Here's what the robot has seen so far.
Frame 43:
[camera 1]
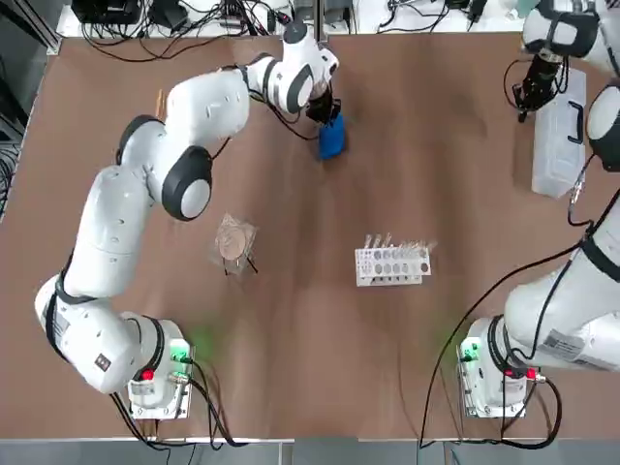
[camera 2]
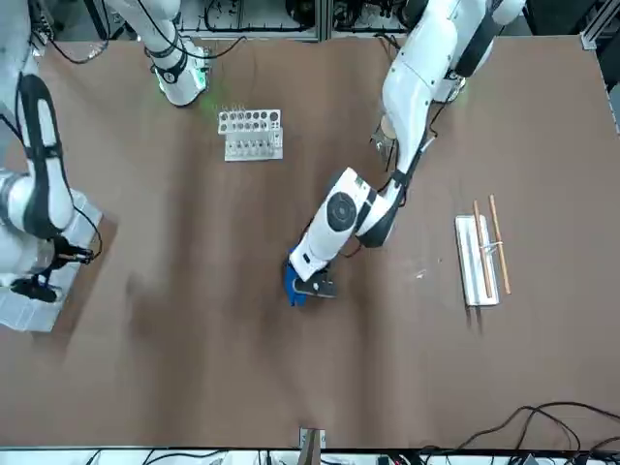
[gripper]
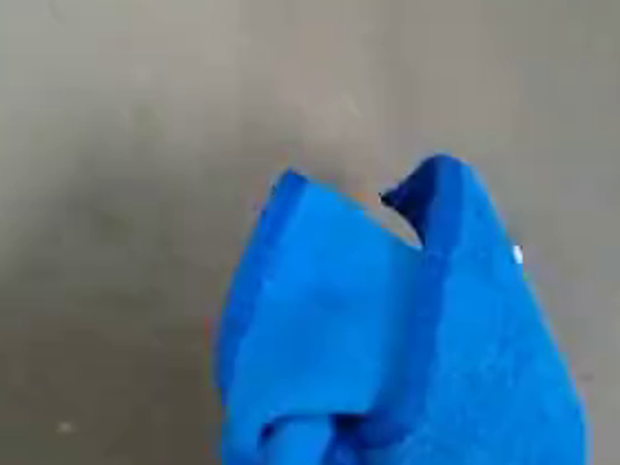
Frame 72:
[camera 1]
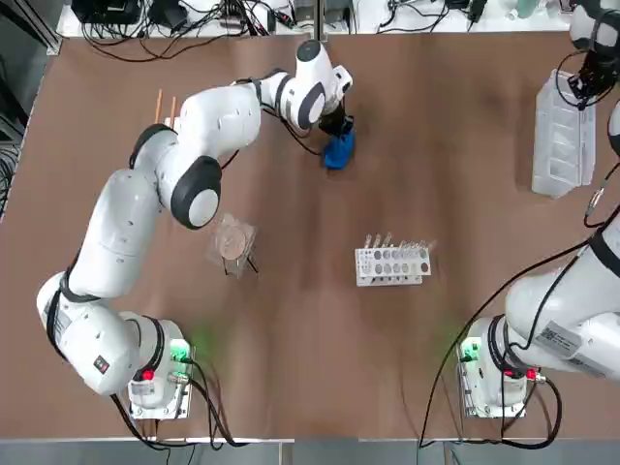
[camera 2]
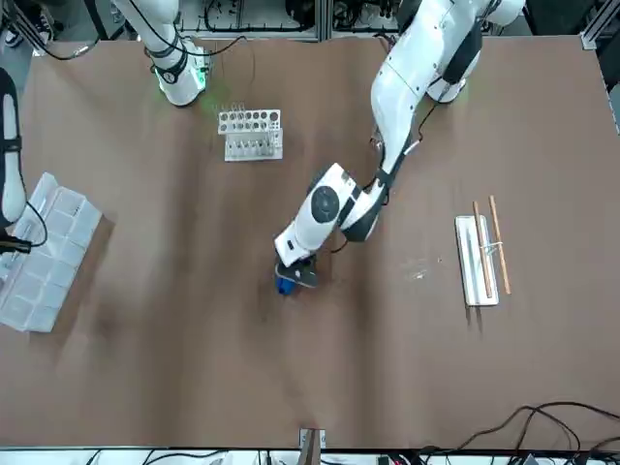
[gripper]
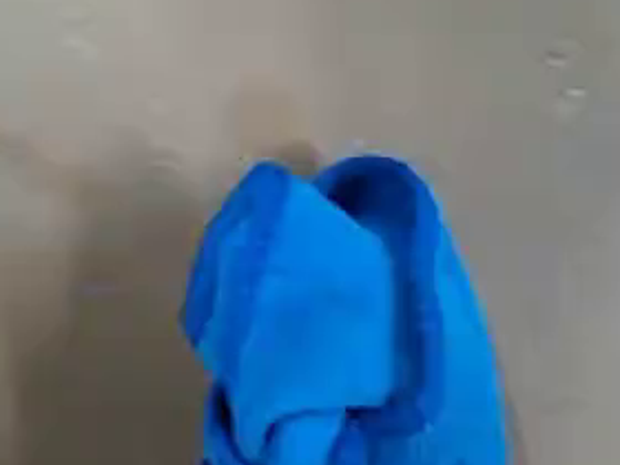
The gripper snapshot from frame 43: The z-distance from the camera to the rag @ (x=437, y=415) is 0.142 m.
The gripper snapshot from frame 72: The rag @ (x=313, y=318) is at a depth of 0.136 m.
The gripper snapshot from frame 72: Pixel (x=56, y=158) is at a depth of 0.182 m.
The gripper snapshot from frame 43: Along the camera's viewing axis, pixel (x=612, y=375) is 0.221 m out.
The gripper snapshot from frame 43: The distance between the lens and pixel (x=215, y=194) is 0.200 m.
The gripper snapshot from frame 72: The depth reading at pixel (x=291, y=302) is 0.136 m.
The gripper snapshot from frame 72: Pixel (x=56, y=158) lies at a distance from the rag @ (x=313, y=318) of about 0.075 m.
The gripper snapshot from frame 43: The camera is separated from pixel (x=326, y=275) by 0.147 m.
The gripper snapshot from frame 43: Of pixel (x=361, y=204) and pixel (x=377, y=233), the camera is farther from pixel (x=361, y=204).
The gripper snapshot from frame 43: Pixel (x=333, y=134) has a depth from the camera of 0.206 m.
